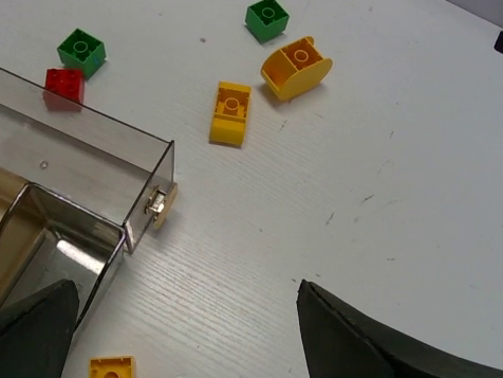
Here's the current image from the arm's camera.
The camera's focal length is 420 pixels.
Which way should the camera pan to push the green cube at (81, 49) further from the centre of the view, right or left?
right

Should a rope on the green cube at (81, 49) be pulled leftwards to centre it in the frame?
no

Does nudging the yellow brick at (230, 112) on its right side, as the camera sees it, move it closer or farther, relative to the small red brick at (64, 84)?
closer

Where, left or right, would the small red brick at (64, 84) be in a left-right mirrored copy of the picture?
right

Trimming the image upward from its lower edge, which of the green cube at (81, 49) or the yellow brick at (230, 112) is the first to be trimmed off?
the yellow brick

